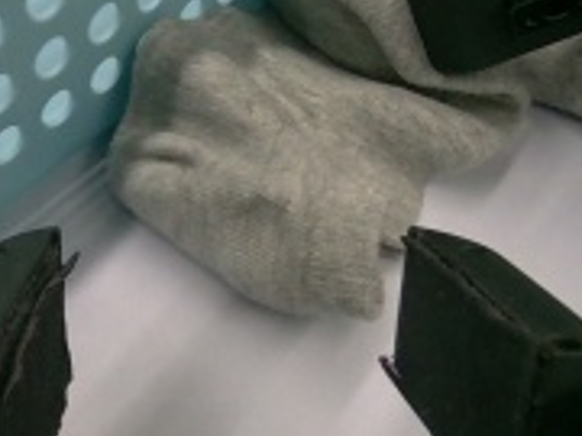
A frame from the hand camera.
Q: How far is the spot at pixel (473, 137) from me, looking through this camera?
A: ~173 millimetres
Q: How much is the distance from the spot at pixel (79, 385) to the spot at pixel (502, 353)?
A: ~93 millimetres
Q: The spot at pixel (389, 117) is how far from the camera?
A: ~166 millimetres
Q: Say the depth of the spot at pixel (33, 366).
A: ~78 millimetres
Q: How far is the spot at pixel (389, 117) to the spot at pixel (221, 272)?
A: ~52 millimetres
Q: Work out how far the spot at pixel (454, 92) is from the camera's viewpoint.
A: ~178 millimetres
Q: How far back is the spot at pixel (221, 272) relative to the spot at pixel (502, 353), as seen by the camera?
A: ~78 millimetres
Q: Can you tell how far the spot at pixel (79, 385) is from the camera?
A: ~139 millimetres
